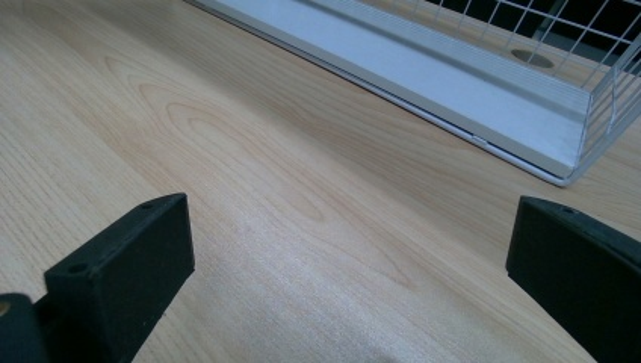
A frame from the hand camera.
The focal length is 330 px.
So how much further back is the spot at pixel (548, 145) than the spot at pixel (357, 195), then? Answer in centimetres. 3.8
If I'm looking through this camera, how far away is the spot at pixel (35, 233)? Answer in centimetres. 12.8
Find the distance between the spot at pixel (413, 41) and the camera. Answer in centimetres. 30.9
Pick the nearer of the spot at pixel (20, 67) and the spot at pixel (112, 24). spot at pixel (20, 67)
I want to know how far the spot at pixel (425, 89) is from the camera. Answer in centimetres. 24.2
